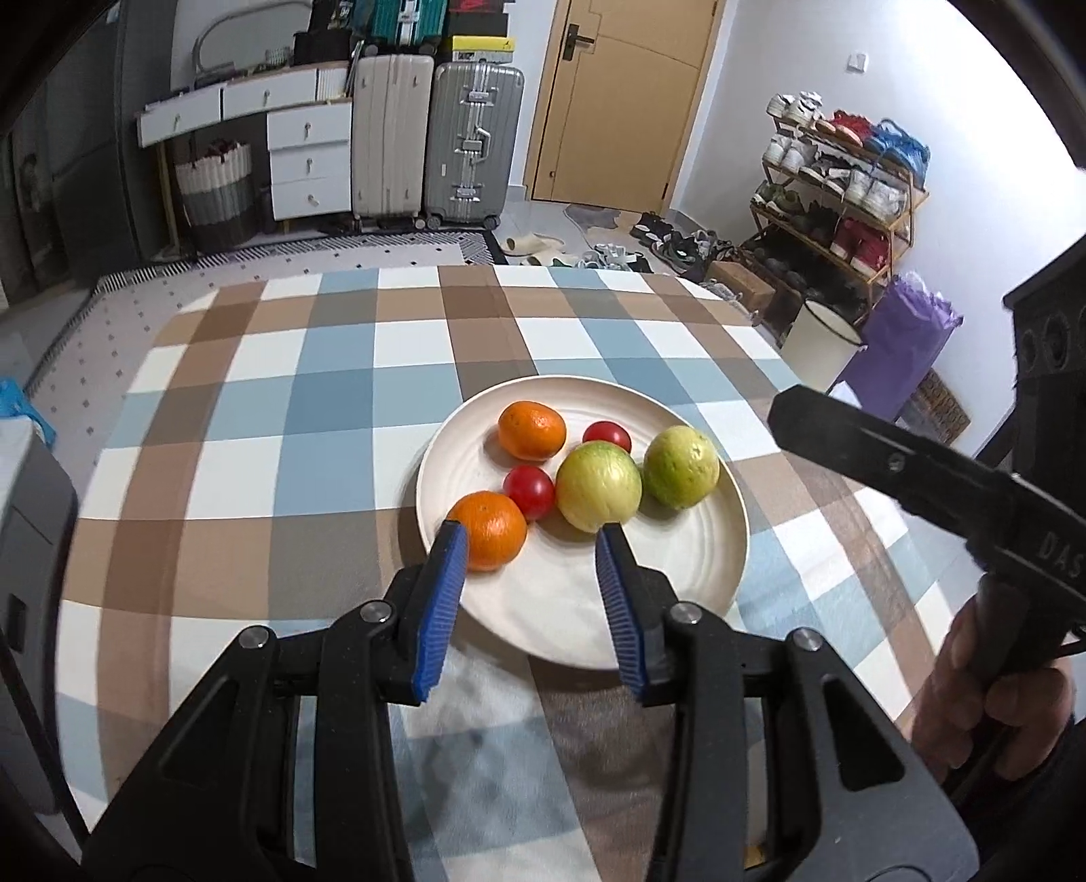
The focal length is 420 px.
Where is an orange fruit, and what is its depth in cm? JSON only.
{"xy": [492, 519], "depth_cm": 19.5}
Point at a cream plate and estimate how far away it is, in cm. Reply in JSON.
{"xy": [544, 604], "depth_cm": 20.2}
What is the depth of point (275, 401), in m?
0.269
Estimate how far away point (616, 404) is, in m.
0.297
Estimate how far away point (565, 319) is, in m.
0.404
